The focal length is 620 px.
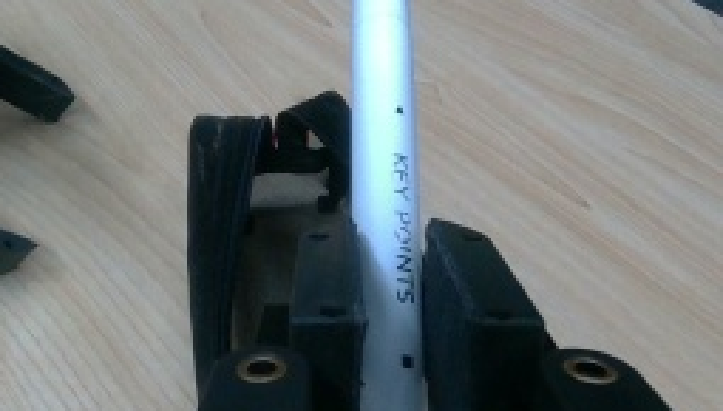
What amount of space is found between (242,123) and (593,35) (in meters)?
0.249

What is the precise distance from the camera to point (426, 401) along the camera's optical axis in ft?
0.309

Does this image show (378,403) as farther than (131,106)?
No

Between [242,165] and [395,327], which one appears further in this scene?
[242,165]

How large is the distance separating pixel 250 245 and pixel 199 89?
105mm

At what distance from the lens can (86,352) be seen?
23.0 centimetres

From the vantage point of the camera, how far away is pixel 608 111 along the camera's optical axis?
338 millimetres

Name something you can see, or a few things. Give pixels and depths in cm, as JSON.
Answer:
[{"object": "open black pencil case", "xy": [225, 216], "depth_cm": 19.0}, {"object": "white pen", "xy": [381, 77], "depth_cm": 12.4}]

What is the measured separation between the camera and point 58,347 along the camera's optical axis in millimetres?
230

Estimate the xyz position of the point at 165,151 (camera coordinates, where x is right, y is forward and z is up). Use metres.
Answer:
(-0.095, 0.296, 0.026)

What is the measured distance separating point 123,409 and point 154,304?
0.044m

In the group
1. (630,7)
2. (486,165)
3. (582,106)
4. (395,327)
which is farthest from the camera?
(630,7)

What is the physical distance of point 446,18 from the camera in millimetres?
378

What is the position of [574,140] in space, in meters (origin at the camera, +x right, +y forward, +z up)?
(0.108, 0.323, 0.033)

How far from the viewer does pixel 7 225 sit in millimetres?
263

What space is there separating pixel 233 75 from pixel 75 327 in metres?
0.160

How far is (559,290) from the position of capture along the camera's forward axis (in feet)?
0.873

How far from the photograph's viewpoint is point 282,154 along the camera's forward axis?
0.839 feet
